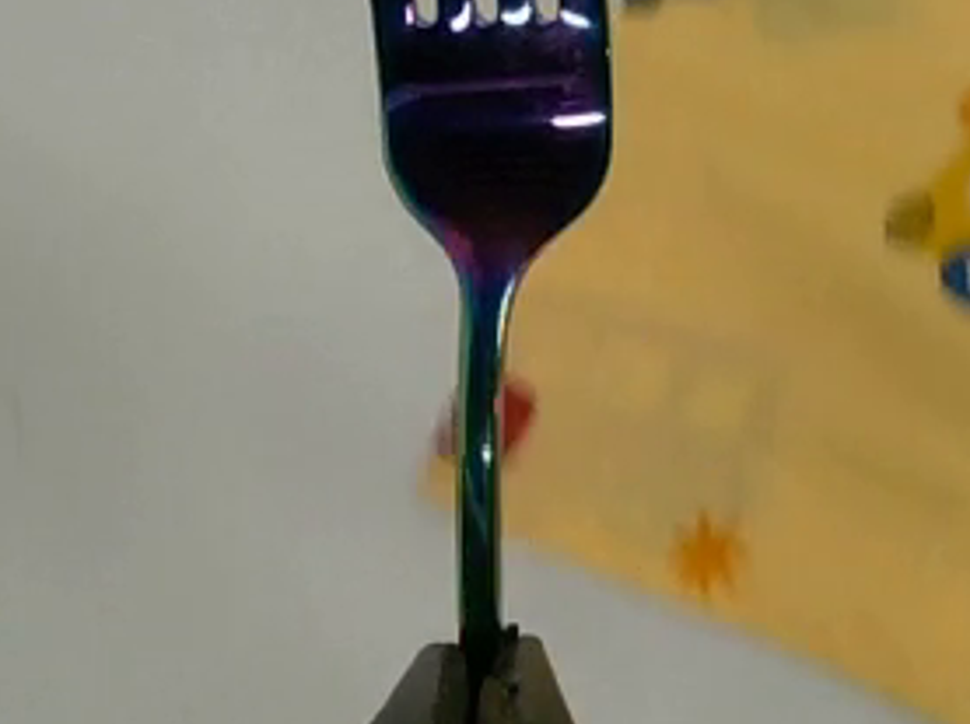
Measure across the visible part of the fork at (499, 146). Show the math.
True span ≈ 2.2 cm
Edges: (386, 159), (609, 135)
Apparent span = √((609 − 386)² + (159 − 135)²) = 224 px
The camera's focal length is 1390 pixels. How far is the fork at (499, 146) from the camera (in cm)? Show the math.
Depth = focal length × true span ÷ apparent span = 1390 × 2.2 ÷ 224 = 13.7 cm
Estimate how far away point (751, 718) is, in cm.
31.4
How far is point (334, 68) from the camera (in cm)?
39.6
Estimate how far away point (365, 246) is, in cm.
38.0
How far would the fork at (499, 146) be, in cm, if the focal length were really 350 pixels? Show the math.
Depth = focal length × true span ÷ apparent span = 350 × 2.2 ÷ 224 = 3.4 cm
